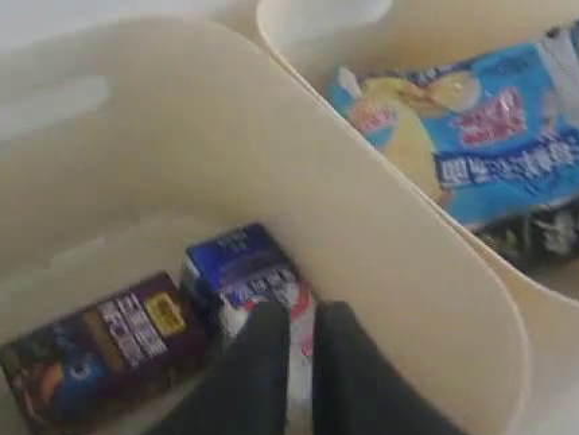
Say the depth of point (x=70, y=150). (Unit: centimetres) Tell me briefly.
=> 34.2 centimeters from the camera.
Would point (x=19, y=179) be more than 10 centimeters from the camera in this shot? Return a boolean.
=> true
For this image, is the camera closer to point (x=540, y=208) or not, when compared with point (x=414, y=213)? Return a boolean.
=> false
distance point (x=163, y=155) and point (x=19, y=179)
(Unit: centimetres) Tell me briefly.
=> Around 7.3 centimeters.
